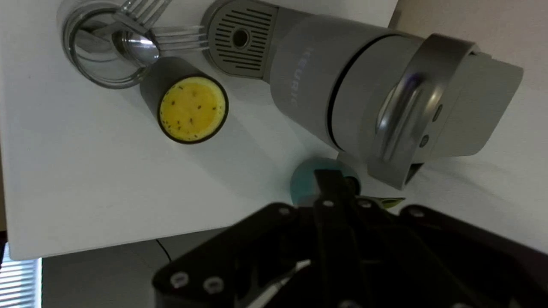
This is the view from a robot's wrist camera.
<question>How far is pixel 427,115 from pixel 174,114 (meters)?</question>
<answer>0.275 meters.</answer>
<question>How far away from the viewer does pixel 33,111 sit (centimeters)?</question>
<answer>38.2 centimeters.</answer>
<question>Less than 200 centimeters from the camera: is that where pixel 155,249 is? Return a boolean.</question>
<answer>True</answer>
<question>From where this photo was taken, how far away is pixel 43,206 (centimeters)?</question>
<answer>44.3 centimeters.</answer>
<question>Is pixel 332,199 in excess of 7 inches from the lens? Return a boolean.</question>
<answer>False</answer>
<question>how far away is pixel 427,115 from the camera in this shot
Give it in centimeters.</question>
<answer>24.5 centimeters.</answer>
